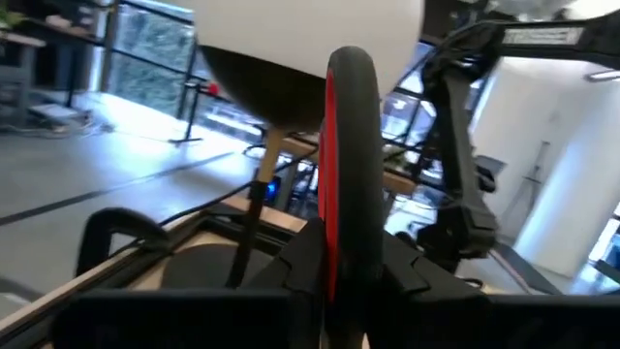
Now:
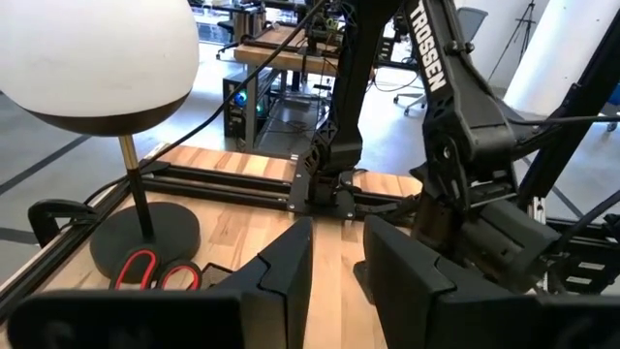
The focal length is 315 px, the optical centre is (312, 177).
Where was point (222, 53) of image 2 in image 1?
[248, 150]
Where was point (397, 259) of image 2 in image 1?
on the gripper
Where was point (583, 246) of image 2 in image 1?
out of view
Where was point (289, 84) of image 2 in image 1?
[312, 189]
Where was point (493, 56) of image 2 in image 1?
[502, 205]
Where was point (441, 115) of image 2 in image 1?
moved
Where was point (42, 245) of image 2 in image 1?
[79, 269]
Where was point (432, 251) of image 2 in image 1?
on the gripper
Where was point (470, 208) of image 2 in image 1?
out of view
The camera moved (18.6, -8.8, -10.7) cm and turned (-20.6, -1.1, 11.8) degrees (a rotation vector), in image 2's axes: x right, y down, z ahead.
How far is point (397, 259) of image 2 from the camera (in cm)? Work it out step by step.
Match in image 1: it moves with the camera, so can't triangulate
Depth by eye ≈ 7.4 cm
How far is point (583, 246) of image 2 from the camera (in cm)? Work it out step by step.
Match in image 1: out of view, so can't triangulate
Depth by eye ≈ 59.8 cm
